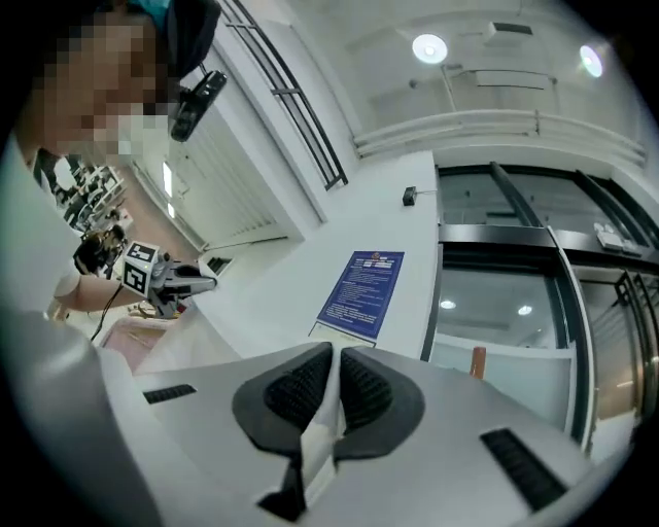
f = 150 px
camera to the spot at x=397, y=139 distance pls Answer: 2.14 m
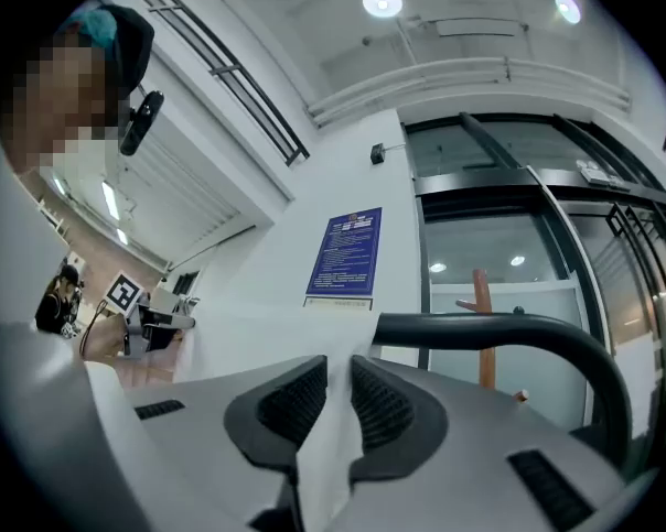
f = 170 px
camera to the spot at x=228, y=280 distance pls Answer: 1.26 m
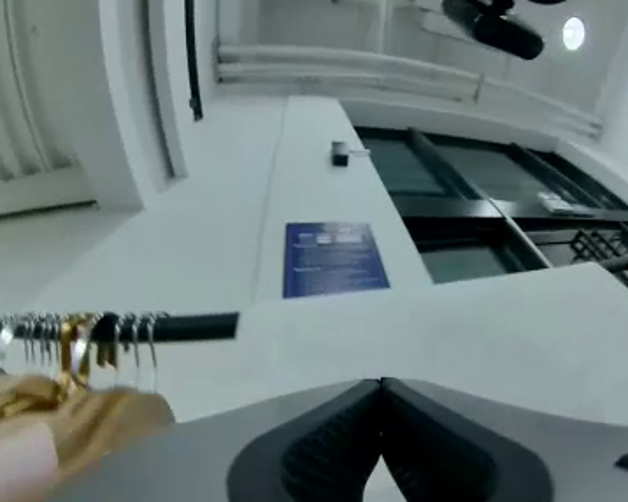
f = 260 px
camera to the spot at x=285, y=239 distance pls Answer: 0.88 m
